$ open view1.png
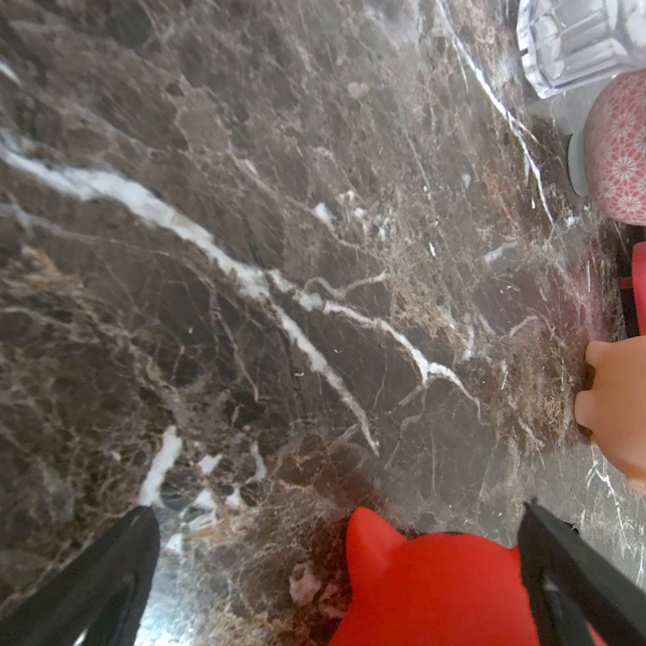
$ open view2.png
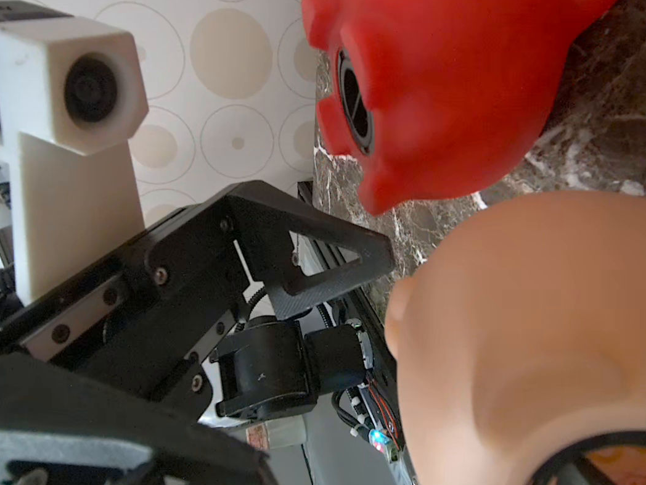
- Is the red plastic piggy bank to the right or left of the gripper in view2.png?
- right
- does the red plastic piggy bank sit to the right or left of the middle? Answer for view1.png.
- right
